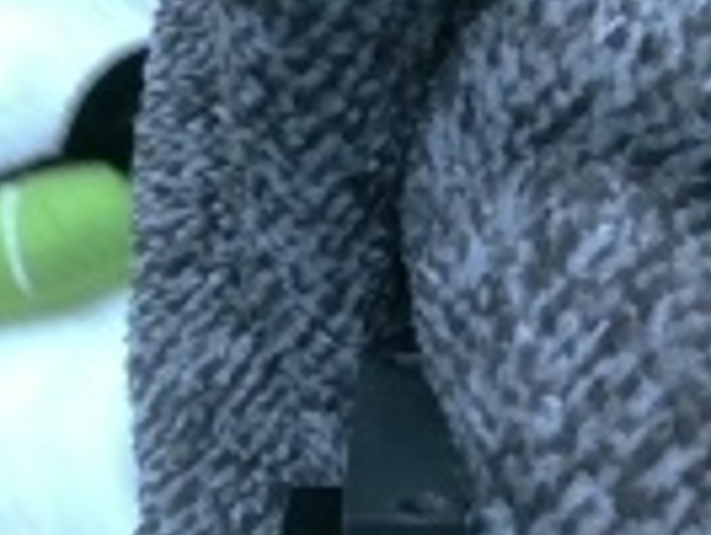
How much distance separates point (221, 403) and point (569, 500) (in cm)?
4.6

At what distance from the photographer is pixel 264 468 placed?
0.109 m

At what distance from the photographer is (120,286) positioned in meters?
0.164

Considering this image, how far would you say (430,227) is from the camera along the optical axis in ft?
0.290

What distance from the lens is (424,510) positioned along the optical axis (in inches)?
3.08

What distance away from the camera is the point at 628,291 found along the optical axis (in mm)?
79

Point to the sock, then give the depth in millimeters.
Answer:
(574, 120), 83 millimeters

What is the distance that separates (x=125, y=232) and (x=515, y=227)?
8.9 centimetres

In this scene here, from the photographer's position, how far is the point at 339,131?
0.313 feet

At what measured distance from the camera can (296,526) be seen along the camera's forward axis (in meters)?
0.089

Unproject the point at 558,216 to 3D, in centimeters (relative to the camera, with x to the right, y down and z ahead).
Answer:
(1.5, -0.4, 8.2)

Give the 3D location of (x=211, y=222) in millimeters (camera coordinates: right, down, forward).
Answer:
(-13, -4, 112)

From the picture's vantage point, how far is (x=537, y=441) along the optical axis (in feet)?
0.249
